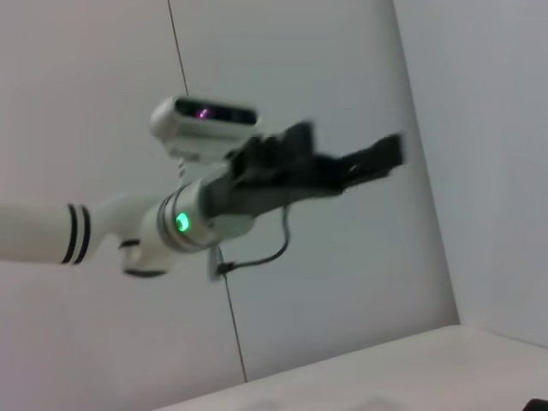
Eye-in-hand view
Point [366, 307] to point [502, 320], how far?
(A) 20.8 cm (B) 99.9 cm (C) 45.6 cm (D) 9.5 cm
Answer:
A
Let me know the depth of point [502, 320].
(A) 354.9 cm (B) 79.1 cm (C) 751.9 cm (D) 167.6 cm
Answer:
B
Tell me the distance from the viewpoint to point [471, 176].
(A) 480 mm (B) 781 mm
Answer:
B
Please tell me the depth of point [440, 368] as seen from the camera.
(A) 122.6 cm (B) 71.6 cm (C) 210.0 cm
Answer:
B
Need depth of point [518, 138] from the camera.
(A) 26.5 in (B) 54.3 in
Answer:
A
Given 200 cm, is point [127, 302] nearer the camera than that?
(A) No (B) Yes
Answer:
B
